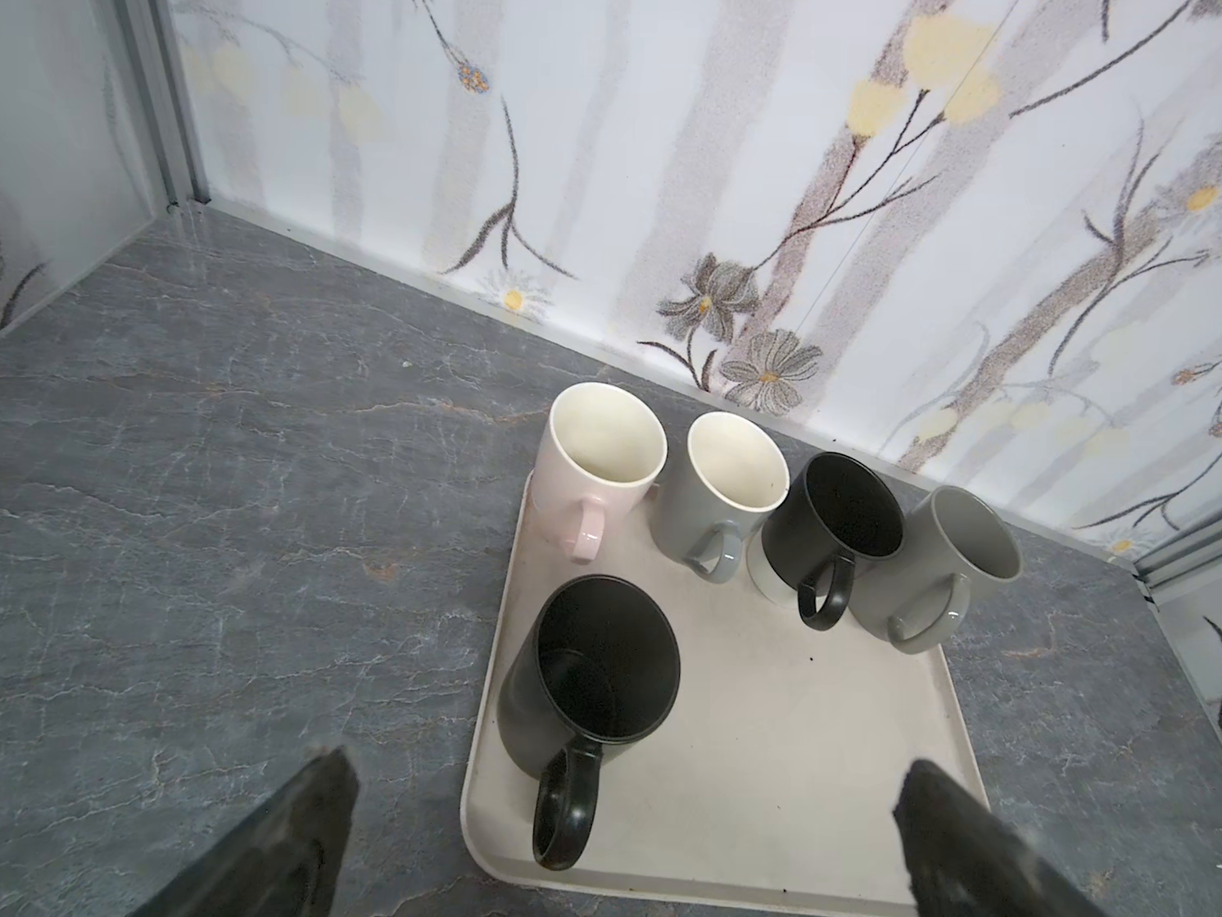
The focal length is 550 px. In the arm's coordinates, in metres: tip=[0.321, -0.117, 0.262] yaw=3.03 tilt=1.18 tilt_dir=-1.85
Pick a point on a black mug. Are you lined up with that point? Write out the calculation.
Black mug: pixel (837, 505)
Going straight down, the gripper lands at: (434, 890)
Gap right in the picture ≈ 0.252 m
Gap up in the picture ≈ 0.233 m
Picture right, in the arm's axes = (cos(yaw), sin(yaw)) = (cos(3.03), sin(3.03)) = (-0.994, 0.111)
Picture up, in the arm's axes = (-sin(yaw), cos(yaw)) = (-0.111, -0.994)
Move = gap right * picture right + gap up * picture up = 0.252 * (-0.994, 0.111) + 0.233 * (-0.111, -0.994) = (-0.276, -0.204) m
Target = tip + move = (0.321, -0.117) + (-0.276, -0.204) = (0.045, -0.321) m
Length of the move = sqrt((-0.276)^2 + (-0.204)^2) = 0.343 m
Lined up (within 0.02 m)? 0.343 >= 0.02, so no
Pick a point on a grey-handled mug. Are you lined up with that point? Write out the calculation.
Grey-handled mug: pixel (913, 593)
Going straight down, the gripper lands at: (434, 890)
Gap right in the picture ≈ 0.307 m
Gap up in the picture ≈ 0.173 m
Picture right, in the arm's axes = (cos(yaw), sin(yaw)) = (cos(3.03), sin(3.03)) = (-0.994, 0.111)
Picture up, in the arm's axes = (-sin(yaw), cos(yaw)) = (-0.111, -0.994)
Move = gap right * picture right + gap up * picture up = 0.307 * (-0.994, 0.111) + 0.173 * (-0.111, -0.994) = (-0.324, -0.138) m
Target = tip + move = (0.321, -0.117) + (-0.324, -0.138) = (-0.003, -0.255) m
Length of the move = sqrt((-0.324)^2 + (-0.138)^2) = 0.352 m
Lined up (within 0.02 m)? 0.352 >= 0.02, so no
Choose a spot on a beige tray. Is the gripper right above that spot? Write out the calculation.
Beige tray: pixel (744, 805)
Going straight down, the gripper lands at: (434, 890)
Gap right in the picture ≈ 0.181 m
Gap up in the picture ≈ 0.044 m
Picture right, in the arm's axes = (cos(yaw), sin(yaw)) = (cos(3.03), sin(3.03)) = (-0.994, 0.111)
Picture up, in the arm's axes = (-sin(yaw), cos(yaw)) = (-0.111, -0.994)
Move = gap right * picture right + gap up * picture up = 0.181 * (-0.994, 0.111) + 0.044 * (-0.111, -0.994) = (-0.185, -0.024) m
Target = tip + move = (0.321, -0.117) + (-0.185, -0.024) = (0.136, -0.141) m
Length of the move = sqrt((-0.185)^2 + (-0.024)^2) = 0.187 m
Lined up (within 0.02 m)? 0.187 >= 0.02, so no
